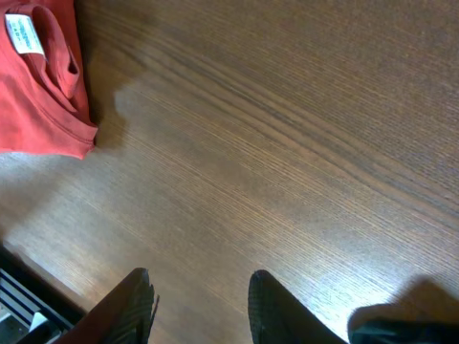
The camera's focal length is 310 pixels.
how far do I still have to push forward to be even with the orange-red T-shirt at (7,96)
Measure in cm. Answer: 26.1 centimeters
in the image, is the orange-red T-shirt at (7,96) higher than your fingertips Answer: Yes
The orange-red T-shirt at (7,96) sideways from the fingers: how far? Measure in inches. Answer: Left 8.2 inches
